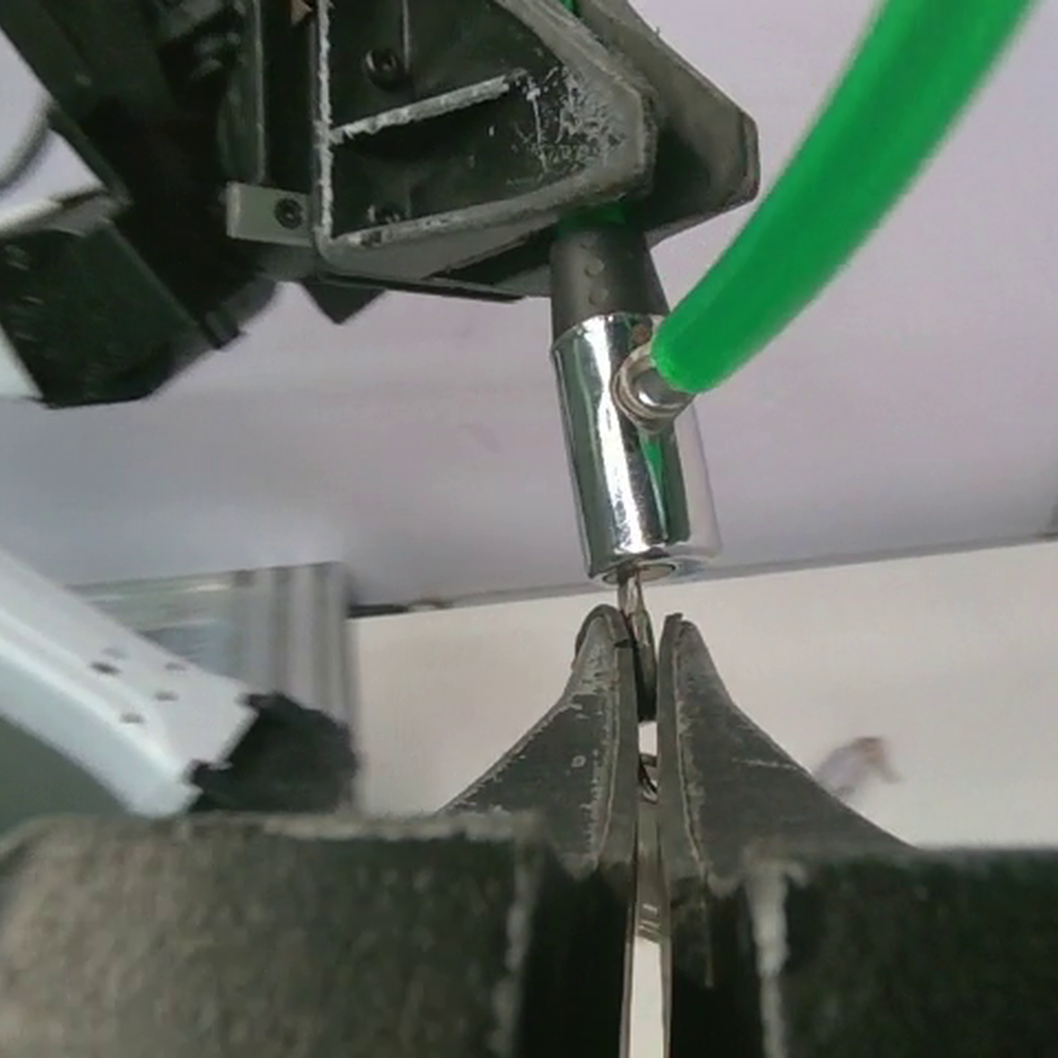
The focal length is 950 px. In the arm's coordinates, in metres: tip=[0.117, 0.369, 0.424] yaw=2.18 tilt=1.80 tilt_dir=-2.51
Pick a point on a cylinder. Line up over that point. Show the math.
Cylinder: at (635, 468)
Going straight down, the gripper lands at: (650, 637)
Gap right in the picture ≈ -0.004 m
Gap up in the picture ≈ 0.008 m
Picture right, in the arm's axes = (cos(yaw), sin(yaw)) = (cos(2.18), sin(2.18)) = (-0.572, 0.820)
Picture up, in the arm's axes = (-sin(yaw), cos(yaw)) = (-0.820, -0.572)
Move = gap right × picture right + gap up × picture up = -0.004 × (-0.572, 0.820) + 0.008 × (-0.820, -0.572) = (-0.004, -0.008) m
Goal = tip + move = (0.117, 0.369) + (-0.004, -0.008) = (0.113, 0.361) m
Length of the move = √((-0.004)² + (-0.008)²) = 0.009 m
Lined up to begin with (within 0.02 m)? 0.009 < 0.02, so yes
